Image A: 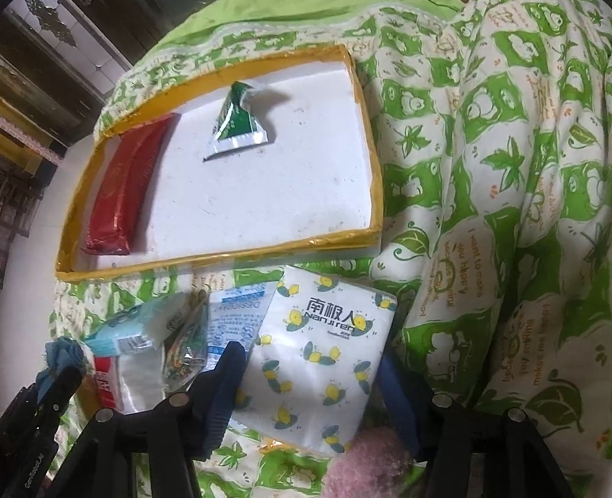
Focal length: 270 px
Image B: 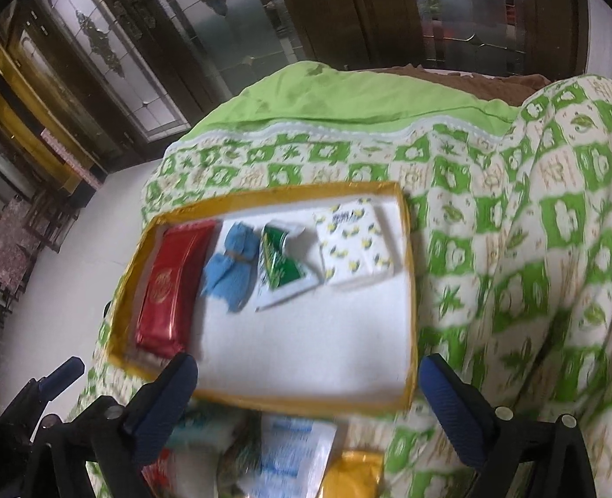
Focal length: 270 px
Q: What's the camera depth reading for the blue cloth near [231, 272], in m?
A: approx. 0.241 meters
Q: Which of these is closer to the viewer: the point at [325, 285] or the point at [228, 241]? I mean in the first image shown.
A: the point at [325, 285]
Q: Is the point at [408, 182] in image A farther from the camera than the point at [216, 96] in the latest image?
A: nope
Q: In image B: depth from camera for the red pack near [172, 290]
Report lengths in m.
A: approx. 0.250 meters
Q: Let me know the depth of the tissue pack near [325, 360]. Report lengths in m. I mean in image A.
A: approx. 0.097 meters
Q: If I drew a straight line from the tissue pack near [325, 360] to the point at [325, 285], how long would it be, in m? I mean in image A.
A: approx. 0.031 meters
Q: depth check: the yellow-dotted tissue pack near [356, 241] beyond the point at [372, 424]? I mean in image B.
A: yep
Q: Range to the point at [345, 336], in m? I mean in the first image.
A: approx. 0.101 meters
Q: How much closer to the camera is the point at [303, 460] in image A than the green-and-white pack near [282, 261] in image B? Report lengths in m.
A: 0.102 meters
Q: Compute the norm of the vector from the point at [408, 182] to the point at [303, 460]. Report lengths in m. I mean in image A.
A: approx. 0.186 meters
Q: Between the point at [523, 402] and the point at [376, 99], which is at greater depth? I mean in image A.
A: the point at [376, 99]
